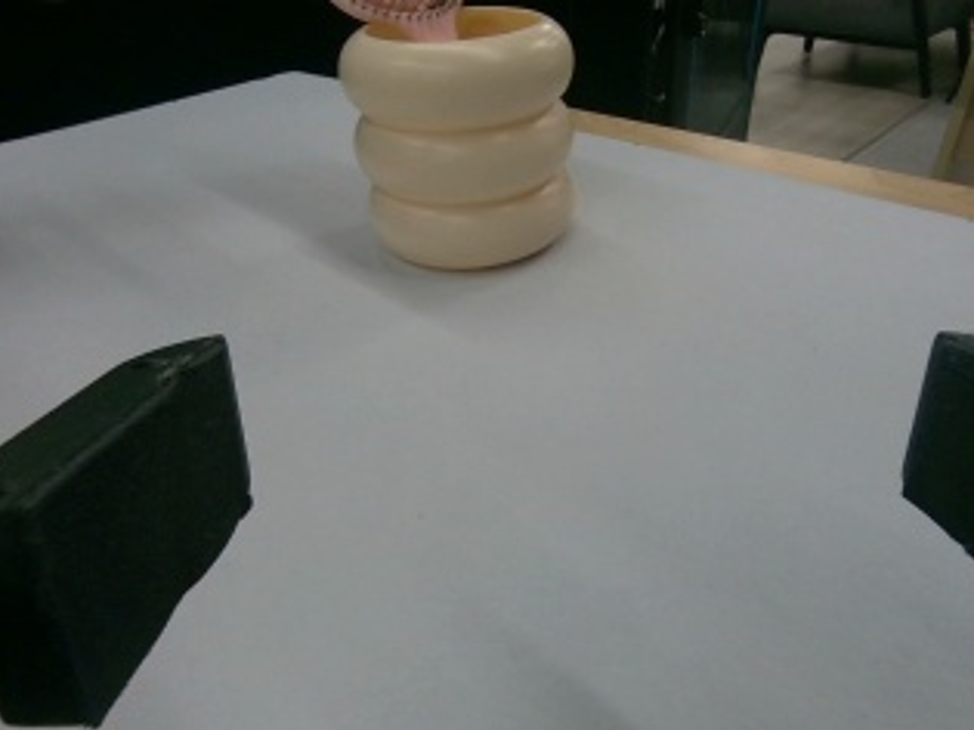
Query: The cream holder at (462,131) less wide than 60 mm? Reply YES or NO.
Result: NO
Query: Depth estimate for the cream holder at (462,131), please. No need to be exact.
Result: 11 in
